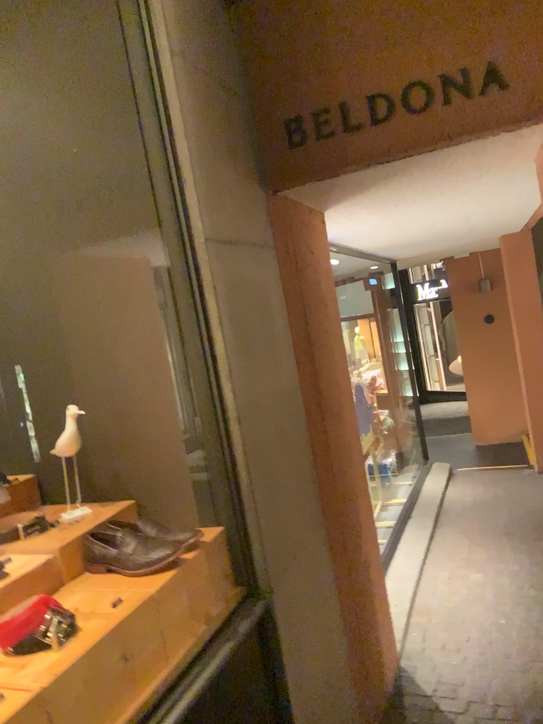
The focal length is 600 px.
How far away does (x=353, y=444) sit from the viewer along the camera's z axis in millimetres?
2529

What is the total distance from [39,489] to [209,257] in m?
0.91

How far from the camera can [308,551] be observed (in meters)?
2.06

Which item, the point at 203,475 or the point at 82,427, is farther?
the point at 82,427

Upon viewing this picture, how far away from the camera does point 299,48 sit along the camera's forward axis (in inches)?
78.7

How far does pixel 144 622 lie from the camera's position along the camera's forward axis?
52.8 inches

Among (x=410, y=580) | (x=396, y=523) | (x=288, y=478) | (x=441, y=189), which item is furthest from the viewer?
(x=396, y=523)

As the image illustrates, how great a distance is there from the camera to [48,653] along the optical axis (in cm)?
114

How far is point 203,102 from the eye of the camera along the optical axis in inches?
69.3

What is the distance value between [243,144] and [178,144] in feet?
1.47

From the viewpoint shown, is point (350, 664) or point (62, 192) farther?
point (350, 664)

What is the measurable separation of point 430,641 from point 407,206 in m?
2.16

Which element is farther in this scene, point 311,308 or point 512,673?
point 512,673

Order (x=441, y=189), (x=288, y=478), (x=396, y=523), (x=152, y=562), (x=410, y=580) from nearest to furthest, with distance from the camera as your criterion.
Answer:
(x=152, y=562) → (x=288, y=478) → (x=441, y=189) → (x=410, y=580) → (x=396, y=523)

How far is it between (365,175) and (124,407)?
45.2 inches

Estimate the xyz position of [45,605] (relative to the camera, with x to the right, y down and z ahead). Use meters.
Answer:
(-0.47, 0.52, 1.25)

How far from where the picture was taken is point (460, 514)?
4977 millimetres

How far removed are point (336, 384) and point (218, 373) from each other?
2.94 ft

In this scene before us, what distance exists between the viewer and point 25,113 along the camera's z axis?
1.79 meters

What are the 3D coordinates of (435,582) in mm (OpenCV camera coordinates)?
(1015, 1403, 3701)

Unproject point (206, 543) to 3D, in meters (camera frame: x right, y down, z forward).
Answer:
(-0.17, 0.50, 1.61)

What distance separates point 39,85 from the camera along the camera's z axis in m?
1.75

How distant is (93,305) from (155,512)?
0.64 m
